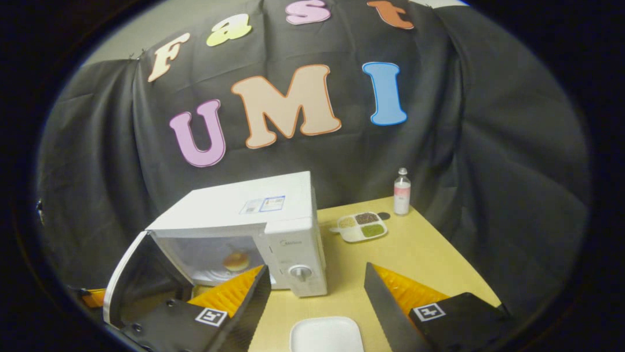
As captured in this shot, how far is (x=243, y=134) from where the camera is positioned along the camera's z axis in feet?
2.17

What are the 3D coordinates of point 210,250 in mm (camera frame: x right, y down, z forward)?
(-342, 269, 501)

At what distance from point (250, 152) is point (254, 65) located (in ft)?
1.31

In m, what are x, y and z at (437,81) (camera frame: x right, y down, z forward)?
(0.538, -0.486, 0.571)

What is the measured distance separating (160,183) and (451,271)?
4.034ft

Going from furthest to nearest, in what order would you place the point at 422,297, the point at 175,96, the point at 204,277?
the point at 175,96 > the point at 204,277 > the point at 422,297

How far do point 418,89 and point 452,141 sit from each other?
314 millimetres

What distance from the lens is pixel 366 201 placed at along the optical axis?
30.88 inches

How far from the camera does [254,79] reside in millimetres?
589

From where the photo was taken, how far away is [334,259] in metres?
0.48

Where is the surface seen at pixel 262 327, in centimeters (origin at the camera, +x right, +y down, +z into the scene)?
(-11.6, 38.2, 27.2)

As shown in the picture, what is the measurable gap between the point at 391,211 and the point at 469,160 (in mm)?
492

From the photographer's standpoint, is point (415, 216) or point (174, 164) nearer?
point (415, 216)

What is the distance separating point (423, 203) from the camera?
792mm

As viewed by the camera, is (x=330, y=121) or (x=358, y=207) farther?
(x=358, y=207)

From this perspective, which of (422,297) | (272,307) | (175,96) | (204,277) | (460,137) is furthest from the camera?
(460,137)

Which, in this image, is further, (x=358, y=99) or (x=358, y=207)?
(x=358, y=207)

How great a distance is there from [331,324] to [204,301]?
34.5 centimetres

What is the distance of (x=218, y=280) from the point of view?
38.2cm

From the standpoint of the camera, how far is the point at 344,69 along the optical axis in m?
0.58

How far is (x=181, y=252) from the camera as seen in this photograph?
396 millimetres

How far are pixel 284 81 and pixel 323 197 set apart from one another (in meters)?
0.54

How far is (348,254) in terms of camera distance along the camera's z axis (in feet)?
1.60
